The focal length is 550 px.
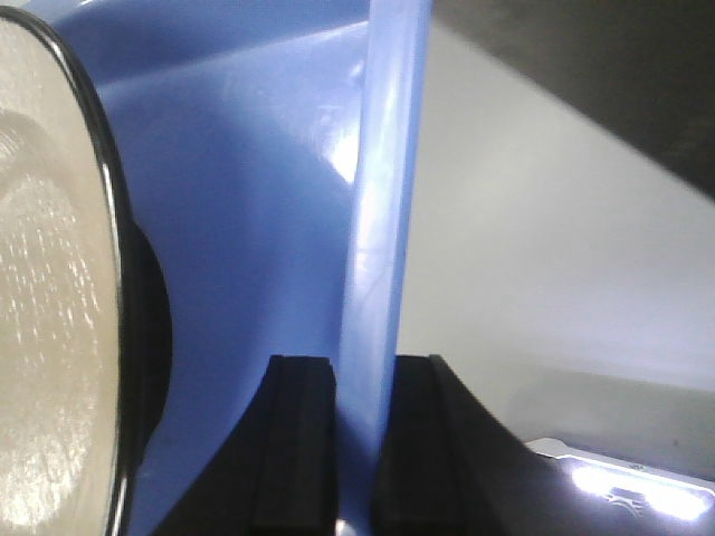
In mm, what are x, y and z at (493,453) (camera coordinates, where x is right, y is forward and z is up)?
(19, 78, -29)

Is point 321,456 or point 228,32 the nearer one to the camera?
point 321,456

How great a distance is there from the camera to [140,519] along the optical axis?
190 mm

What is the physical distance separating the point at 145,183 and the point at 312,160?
8.4cm

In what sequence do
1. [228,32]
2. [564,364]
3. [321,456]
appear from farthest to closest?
[564,364]
[228,32]
[321,456]

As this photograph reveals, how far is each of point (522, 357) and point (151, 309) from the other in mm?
1045

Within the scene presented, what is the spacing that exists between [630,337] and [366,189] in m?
1.05

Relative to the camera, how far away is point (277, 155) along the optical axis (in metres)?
0.18

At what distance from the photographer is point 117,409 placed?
0.368 feet

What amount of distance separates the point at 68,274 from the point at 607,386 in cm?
107.0

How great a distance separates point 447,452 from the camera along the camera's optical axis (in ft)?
0.27

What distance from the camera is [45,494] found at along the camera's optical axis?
17.4cm

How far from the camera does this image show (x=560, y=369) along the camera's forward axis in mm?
1100

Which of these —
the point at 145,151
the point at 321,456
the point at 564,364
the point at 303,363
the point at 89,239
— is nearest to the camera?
the point at 321,456

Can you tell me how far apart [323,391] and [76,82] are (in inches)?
3.66

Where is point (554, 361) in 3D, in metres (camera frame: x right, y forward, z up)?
(0.394, 1.106, -0.221)

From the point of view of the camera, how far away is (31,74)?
15.6 cm

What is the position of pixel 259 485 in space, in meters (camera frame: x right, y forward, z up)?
(-0.013, 0.073, -0.031)

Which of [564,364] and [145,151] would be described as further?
[564,364]

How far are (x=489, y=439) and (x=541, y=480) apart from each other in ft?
0.04

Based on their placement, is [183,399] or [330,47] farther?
[183,399]

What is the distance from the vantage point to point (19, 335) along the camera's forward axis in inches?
7.47

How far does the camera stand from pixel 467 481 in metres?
0.07
